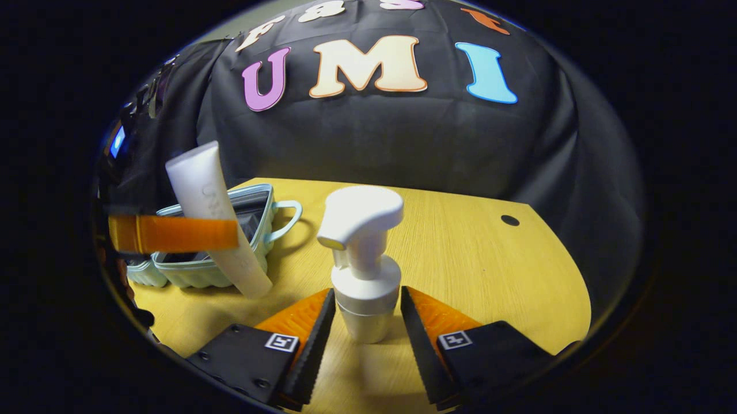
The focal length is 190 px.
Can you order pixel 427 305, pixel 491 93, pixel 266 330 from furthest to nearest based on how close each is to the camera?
pixel 491 93 > pixel 427 305 > pixel 266 330

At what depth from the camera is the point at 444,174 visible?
0.522 metres

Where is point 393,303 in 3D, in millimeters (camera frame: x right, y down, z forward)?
(17, 74, 116)

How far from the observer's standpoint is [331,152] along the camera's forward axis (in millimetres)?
572

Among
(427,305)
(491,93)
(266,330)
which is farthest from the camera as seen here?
(491,93)

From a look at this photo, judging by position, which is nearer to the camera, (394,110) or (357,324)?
(357,324)

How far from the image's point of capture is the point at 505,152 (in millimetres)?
424

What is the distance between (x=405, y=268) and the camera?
0.276 meters

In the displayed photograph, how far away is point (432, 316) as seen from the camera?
0.093m

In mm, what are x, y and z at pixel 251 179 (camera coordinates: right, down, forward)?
(-546, -176, 722)

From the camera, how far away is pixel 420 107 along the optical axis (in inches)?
16.98

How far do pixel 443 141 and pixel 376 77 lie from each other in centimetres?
29.9

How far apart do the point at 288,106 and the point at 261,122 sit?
15.0 cm

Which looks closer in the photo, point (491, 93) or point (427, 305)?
point (427, 305)

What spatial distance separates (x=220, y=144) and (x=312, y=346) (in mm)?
1060

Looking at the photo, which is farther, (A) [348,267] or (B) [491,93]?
(B) [491,93]

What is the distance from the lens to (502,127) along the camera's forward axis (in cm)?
38.6

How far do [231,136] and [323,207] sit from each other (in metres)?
0.681

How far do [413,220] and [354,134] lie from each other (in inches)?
13.69

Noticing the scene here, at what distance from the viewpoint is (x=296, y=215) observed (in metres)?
0.328

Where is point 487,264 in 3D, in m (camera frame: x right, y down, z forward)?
(0.205, 0.103, 0.261)

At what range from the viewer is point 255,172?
69.6cm

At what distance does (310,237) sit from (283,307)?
0.590ft
